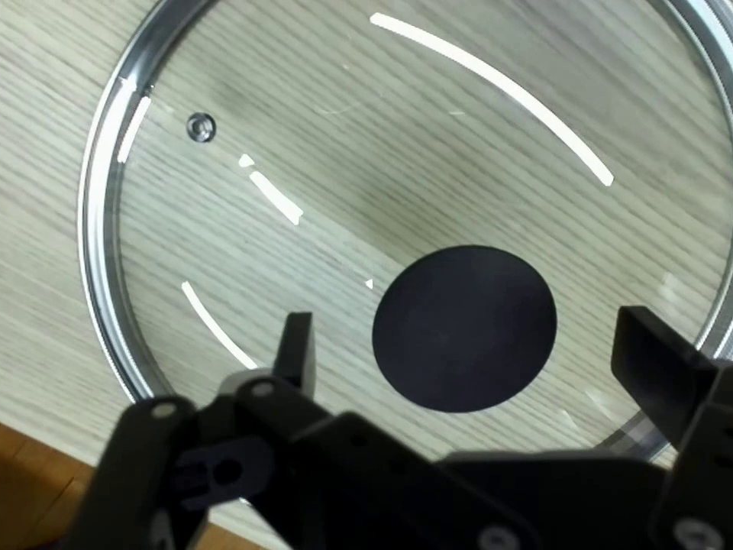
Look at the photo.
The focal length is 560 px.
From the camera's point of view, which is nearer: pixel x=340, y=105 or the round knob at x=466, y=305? the round knob at x=466, y=305
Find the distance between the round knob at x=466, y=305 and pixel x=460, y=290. 0.5 centimeters
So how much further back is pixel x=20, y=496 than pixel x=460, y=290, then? 103.3 centimeters
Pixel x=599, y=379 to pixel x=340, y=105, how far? 17.6 centimeters
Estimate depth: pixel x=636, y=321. 15.0 centimeters
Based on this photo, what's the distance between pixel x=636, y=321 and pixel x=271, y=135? 14.6 centimeters
